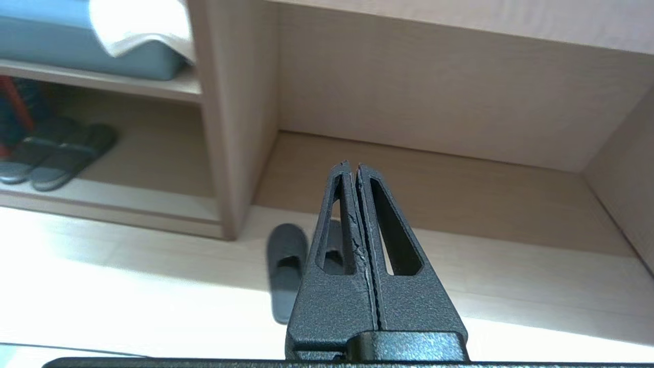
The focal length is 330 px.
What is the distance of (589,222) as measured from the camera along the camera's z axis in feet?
3.452

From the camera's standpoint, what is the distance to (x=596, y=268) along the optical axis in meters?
0.923

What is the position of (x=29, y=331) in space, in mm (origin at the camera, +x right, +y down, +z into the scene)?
(-611, 301, 668)

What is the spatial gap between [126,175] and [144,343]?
46.0cm

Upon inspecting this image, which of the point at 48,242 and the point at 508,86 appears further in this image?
the point at 508,86

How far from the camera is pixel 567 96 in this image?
3.392 feet

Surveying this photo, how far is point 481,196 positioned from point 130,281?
1.043 m

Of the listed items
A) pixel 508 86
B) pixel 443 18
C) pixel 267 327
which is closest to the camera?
pixel 443 18

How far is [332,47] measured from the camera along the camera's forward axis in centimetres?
101.6

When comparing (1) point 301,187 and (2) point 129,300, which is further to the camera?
(1) point 301,187

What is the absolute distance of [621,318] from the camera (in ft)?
2.698

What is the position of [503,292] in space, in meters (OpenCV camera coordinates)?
(0.449, 0.277, 0.841)

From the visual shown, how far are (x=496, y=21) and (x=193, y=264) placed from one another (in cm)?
79.6

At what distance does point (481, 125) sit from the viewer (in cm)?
113.8

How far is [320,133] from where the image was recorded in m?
1.239

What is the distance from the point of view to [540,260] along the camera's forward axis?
92.4cm

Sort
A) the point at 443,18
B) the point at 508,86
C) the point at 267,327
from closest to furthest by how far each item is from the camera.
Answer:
the point at 443,18, the point at 267,327, the point at 508,86

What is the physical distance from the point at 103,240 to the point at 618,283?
4.517ft

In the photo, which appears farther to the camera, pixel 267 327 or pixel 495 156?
pixel 495 156

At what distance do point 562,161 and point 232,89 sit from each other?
119.3cm

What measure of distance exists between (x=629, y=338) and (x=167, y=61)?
1192 millimetres

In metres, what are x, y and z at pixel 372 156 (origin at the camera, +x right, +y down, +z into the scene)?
(0.156, -0.103, 1.182)

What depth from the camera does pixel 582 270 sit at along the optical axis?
91.2 centimetres
